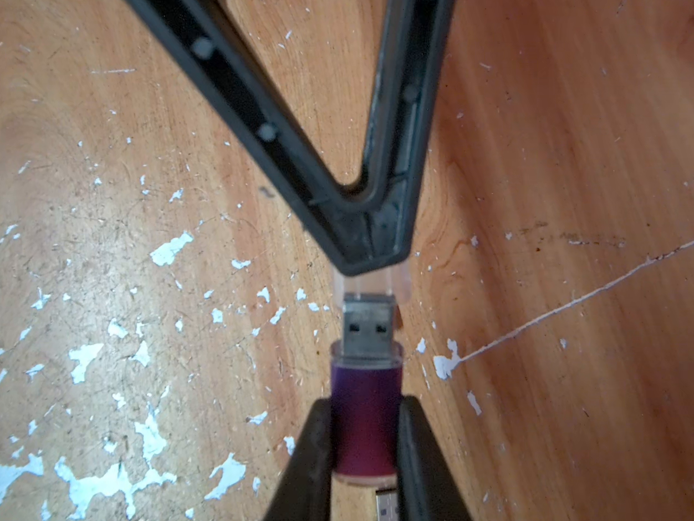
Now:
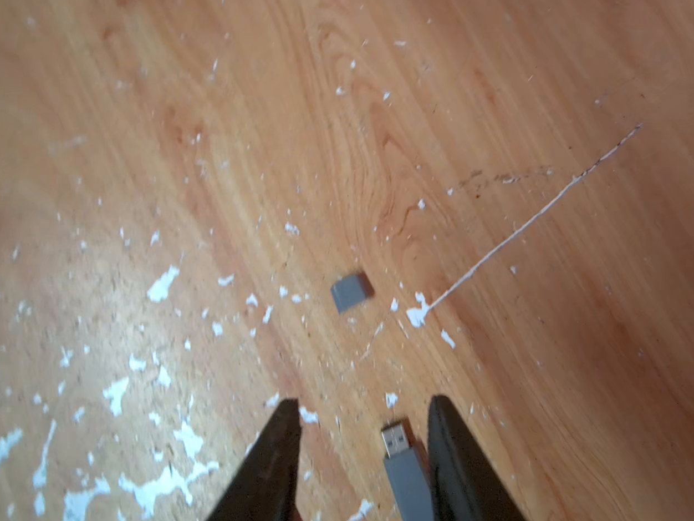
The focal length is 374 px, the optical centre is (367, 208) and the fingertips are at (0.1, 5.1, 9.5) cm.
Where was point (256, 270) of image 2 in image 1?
[277, 262]
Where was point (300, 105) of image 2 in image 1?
[366, 100]
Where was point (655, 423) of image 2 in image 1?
out of view
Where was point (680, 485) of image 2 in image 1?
out of view
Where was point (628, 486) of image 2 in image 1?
out of view
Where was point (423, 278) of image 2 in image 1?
[460, 325]
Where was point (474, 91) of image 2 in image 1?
[555, 136]
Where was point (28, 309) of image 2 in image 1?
[16, 233]
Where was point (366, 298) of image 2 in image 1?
[391, 329]
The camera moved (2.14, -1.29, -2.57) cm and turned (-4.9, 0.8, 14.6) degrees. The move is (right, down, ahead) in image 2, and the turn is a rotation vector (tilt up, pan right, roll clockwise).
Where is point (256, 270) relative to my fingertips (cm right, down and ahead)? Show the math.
In image 1: (277, 262)
Lens distortion: small
With the camera's turn undone = (277, 262) rotated by (4.9, -0.8, -14.6) degrees = (285, 251)
Shift in x = 285 - 256 = 29 px
Pixels from centre = 285 - 367 = -82 px
Depth = (focal length * move right - pixels from centre * move ahead) / shift = (374 * 2.14 - (-82) * (-2.57)) / 29 = (800.36 - 210.74) / 29 = 589.62 / 29 = 20.3 cm
Right of the camera ≈ -6.0 cm
Down from the camera ≈ 3.1 cm
From the fingertips = (right, down, depth) - fingertips = (-6.0, 3.1, 20.3) - (0.1, 5.1, 9.5) = (-6.1, -2.0, 10.8) cm
Would closing now pinch that exact spot? no
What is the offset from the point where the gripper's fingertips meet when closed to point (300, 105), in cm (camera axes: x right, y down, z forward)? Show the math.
In image 1: (366, 100)
Lens distortion: small
With the camera's turn undone = (366, 100) rotated by (4.9, -0.8, -14.6) degrees = (329, 69)
Shift in y = 69 - 105 = -36 px
Pixels from centre = 69 - 208 = -139 px
Depth = (focal length * move down - pixels from centre * move ahead) / shift = (374 * (-1.29) - (-139) * (-2.57)) / (-36) = (-482.46 - 357.23) / (-36) = -839.69 / (-36) = 23.3 cm
Right of the camera ≈ -4.2 cm
Down from the camera ≈ -6.0 cm
From the fingertips = (right, down, depth) - fingertips = (-4.2, -6.0, 23.3) - (0.1, 5.1, 9.5) = (-4.3, -11.1, 13.8) cm
Would closing now pinch that exact spot? no
